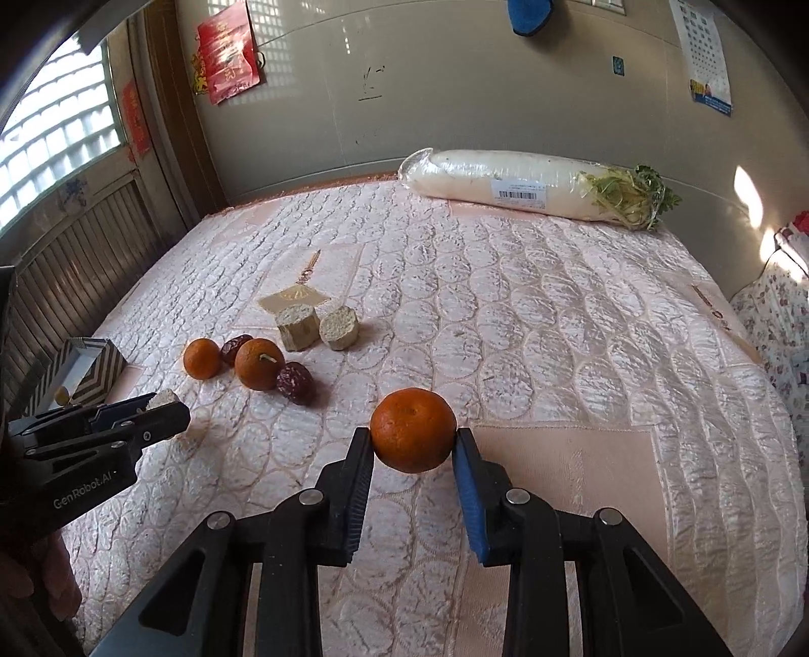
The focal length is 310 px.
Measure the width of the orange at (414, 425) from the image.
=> The physical width of the orange at (414, 425) comes out to 3.2 cm.
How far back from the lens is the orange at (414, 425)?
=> From the lens, the orange at (414, 425) is about 10.8 cm away.
